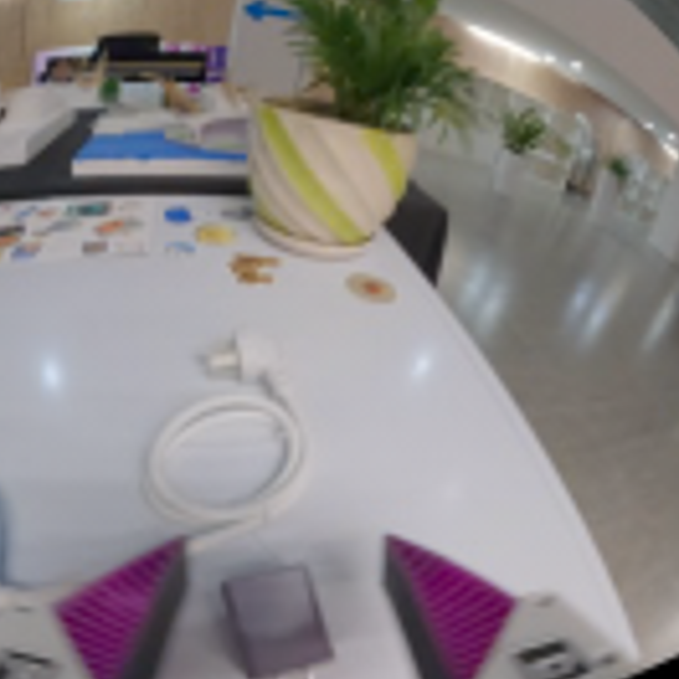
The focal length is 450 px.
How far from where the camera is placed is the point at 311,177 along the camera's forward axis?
0.398 metres

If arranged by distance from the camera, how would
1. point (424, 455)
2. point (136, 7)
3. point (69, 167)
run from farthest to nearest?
1. point (136, 7)
2. point (69, 167)
3. point (424, 455)

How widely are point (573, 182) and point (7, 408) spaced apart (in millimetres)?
7556

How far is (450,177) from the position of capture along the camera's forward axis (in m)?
4.794

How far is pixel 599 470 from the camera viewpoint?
4.997ft

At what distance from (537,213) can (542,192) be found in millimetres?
1639

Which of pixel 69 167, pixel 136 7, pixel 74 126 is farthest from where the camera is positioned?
pixel 136 7

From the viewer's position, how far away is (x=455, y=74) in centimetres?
36.8

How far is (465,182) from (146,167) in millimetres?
4776

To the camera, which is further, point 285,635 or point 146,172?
point 146,172

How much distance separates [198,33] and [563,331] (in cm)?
467.0

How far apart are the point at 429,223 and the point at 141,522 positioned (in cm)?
71.2

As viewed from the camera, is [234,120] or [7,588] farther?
[234,120]

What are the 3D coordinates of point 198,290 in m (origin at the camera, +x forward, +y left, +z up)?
(0.381, 0.123, 0.044)

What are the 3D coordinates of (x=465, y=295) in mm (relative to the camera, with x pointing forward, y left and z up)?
(2388, -691, 244)

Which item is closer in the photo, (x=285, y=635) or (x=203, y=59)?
(x=285, y=635)

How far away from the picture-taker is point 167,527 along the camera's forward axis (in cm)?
20.1

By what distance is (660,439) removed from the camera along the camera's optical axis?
1.806 meters

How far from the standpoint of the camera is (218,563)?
194 millimetres

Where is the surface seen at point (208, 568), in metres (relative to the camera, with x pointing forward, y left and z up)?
(0.190, 0.061, -0.110)

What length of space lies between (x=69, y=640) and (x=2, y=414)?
21.6cm

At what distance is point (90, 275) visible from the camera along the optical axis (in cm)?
36.5

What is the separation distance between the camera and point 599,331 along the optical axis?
2549mm
